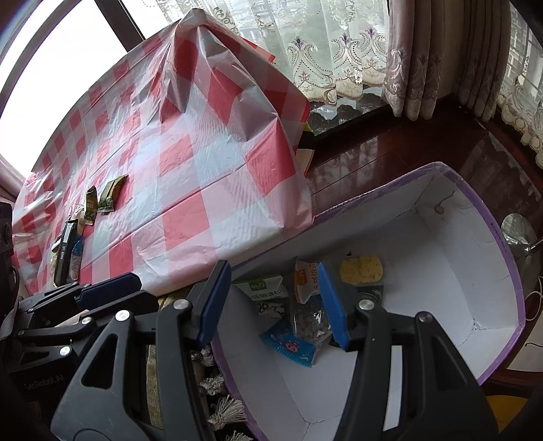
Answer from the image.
the spot at pixel column 207, row 364 depth: 145 mm
estimated depth of the spot at pixel column 318, row 369: 214 mm
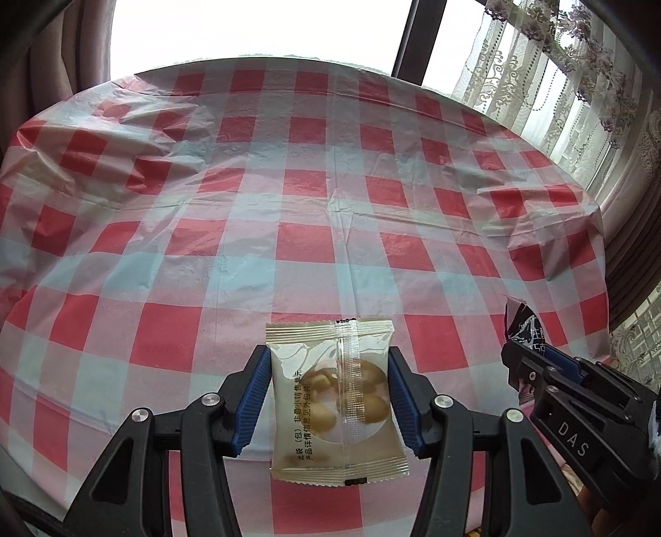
the spot at pixel column 319, row 244 depth: 254 mm
estimated depth of the chocolate packet at column 522, row 326: 141 mm
